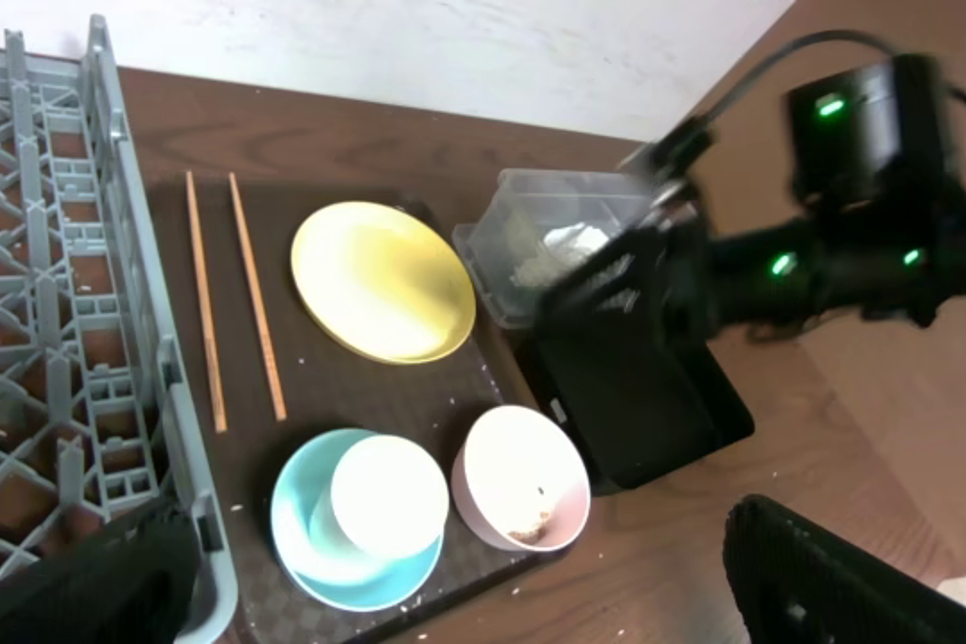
Would a person carrying the grey dish rack at [38, 423] over to the white cup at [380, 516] have to move it toward the right or the left side of the photo?
Right
Which side of the gripper jaws is the light blue bowl at [367, 593] on in the image, right or left?
Left
Which direction on screen, down or up, brings the grey dish rack at [38, 423] to the light blue bowl at [367, 593]?
Down
